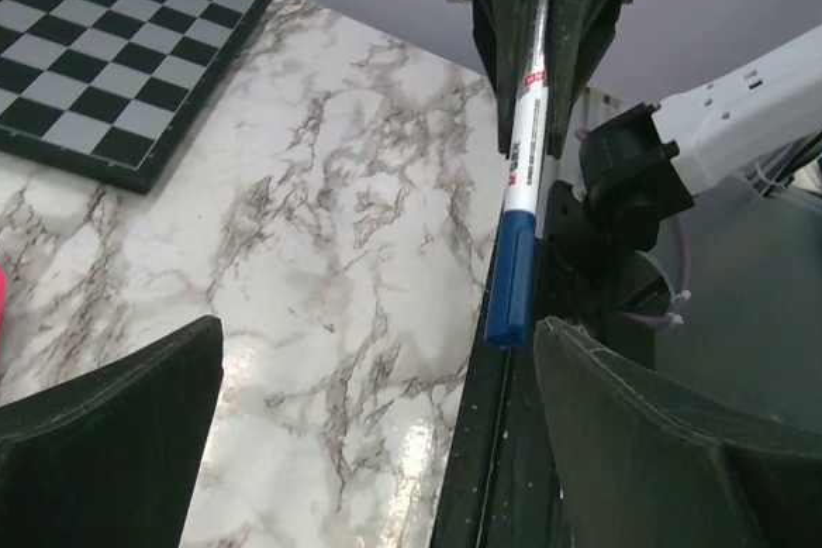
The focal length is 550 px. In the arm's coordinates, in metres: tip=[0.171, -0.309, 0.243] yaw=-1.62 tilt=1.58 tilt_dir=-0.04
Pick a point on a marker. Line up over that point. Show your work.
Marker: pixel (508, 313)
Spot straight below the gripper: (286, 539)
Gap right in the picture ~ 0.037 m
Gap up in the picture ~ 0.009 m
Picture right, in the arm's axes = (cos(yaw), sin(yaw)) = (cos(-1.62), sin(-1.62)) = (-0.049, -0.999)
Picture up, in the arm's axes = (-sin(yaw), cos(yaw)) = (0.999, -0.049)
Move = gap right * picture right + gap up * picture up = 0.037 * (-0.049, -0.999) + 0.009 * (0.999, -0.049) = (0.007, -0.037) m
New position = tip + move = (0.171, -0.309) + (0.007, -0.037) = (0.178, -0.346) m
Length of the move = sqrt(0.007**2 + (-0.037)**2) = 0.038 m
Lined up before the move (within 0.02 m)? 0.038 >= 0.02, so no
